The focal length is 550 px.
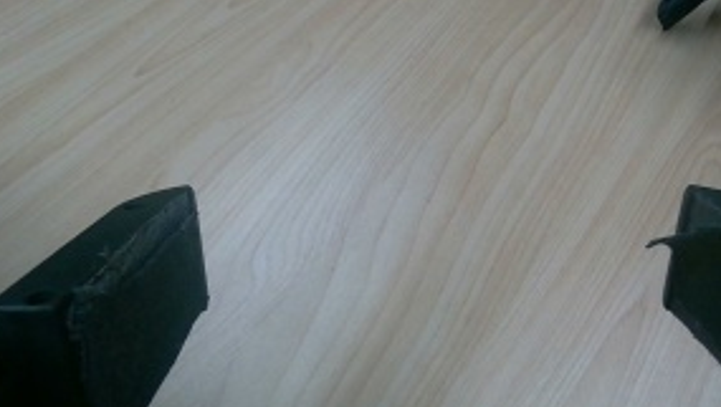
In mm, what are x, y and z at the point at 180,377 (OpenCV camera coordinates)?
(-75, 74, 234)

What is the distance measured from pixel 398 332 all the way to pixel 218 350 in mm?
79

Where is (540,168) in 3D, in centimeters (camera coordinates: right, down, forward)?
(9.8, -1.9, 29.2)

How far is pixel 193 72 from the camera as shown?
0.330 meters

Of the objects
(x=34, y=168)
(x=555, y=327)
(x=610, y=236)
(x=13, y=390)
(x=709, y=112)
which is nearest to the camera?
(x=13, y=390)

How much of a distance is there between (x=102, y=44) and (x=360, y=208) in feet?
0.636

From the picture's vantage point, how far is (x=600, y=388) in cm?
22.9

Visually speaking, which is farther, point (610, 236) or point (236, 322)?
point (610, 236)

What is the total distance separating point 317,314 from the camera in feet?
0.816

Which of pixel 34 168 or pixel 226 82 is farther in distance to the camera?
pixel 226 82

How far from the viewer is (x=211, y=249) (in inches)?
10.54

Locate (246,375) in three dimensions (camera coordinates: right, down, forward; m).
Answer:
(-0.048, 0.073, 0.235)

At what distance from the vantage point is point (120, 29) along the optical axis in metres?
0.350

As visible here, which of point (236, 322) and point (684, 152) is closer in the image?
point (236, 322)

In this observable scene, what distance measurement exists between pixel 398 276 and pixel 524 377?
72 mm

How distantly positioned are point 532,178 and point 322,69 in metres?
0.139

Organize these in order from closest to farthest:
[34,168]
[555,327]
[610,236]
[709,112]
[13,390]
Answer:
[13,390], [555,327], [610,236], [34,168], [709,112]

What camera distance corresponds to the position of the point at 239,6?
0.361m

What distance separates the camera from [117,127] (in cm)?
30.7

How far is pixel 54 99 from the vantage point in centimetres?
31.8

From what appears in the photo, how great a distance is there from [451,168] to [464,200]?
0.070 feet

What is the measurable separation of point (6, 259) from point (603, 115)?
320mm

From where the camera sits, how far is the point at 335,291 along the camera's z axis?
0.254m
